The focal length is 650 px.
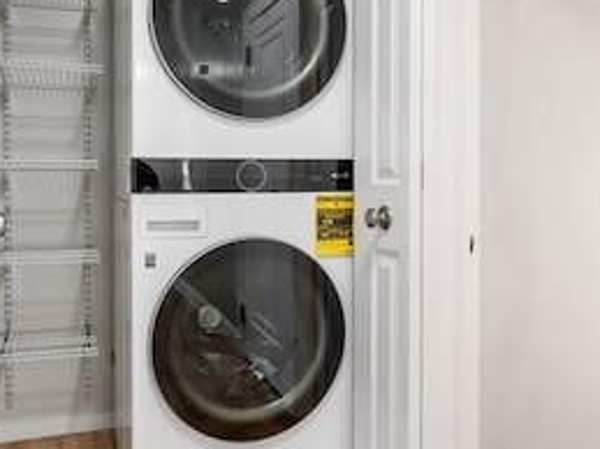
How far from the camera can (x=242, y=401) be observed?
6.05ft

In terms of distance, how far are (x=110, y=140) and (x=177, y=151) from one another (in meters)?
0.97

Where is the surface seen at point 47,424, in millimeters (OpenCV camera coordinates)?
(-1001, 786, 2548)

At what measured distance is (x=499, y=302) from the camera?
2.07 meters

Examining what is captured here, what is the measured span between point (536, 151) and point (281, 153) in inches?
33.1

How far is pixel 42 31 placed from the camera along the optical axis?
8.04ft

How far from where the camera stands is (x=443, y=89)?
1.89m

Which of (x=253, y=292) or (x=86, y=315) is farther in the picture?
(x=86, y=315)

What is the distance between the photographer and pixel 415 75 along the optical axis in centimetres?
158

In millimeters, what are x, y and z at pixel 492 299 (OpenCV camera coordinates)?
(587, 229, 2061)

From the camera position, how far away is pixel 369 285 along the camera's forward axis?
6.10ft

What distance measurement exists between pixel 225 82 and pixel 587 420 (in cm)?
159

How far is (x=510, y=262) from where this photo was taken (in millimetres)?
2086

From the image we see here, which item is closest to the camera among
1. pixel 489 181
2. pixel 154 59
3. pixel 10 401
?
pixel 154 59

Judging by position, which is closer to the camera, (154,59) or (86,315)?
(154,59)

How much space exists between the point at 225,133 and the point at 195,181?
16 cm

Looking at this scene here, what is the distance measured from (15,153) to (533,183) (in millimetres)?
1891

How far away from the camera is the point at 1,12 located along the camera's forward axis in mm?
2368

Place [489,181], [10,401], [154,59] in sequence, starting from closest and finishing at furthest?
[154,59] → [489,181] → [10,401]

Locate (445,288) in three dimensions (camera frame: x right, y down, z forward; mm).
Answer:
(417, 181, 1923)

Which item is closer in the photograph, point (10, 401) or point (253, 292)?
point (253, 292)

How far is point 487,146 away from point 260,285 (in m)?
0.82

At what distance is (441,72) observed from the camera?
1887 millimetres
